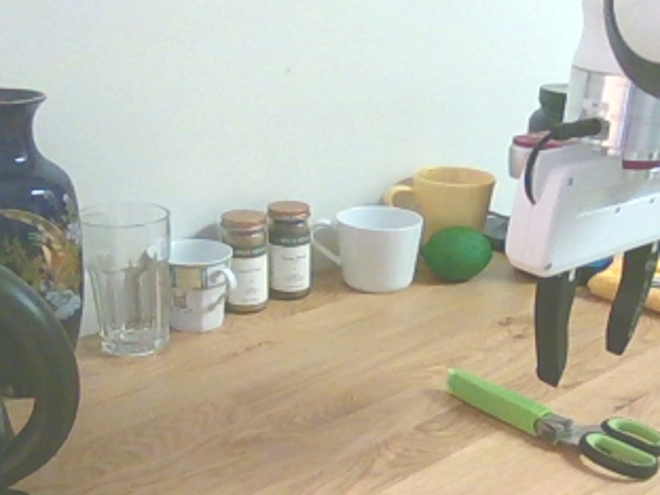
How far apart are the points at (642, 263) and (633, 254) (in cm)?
1.0
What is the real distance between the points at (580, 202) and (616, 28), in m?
0.136
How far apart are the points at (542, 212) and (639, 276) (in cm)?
15.6
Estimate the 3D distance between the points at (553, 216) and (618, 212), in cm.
7.6
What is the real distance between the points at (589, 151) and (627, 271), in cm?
14.4
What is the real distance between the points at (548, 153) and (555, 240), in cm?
5.5
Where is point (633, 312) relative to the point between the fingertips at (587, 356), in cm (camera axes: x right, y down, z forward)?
3.8, -3.6, 0.3
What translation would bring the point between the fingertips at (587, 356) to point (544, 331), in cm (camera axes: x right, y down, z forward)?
-4.3, -1.9, -4.4
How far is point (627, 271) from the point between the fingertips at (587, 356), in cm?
7.4
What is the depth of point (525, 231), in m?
0.537
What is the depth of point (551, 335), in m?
0.604
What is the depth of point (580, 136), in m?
0.532
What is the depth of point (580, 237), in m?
0.551
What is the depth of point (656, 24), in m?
0.403
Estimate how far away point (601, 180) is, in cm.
54.4
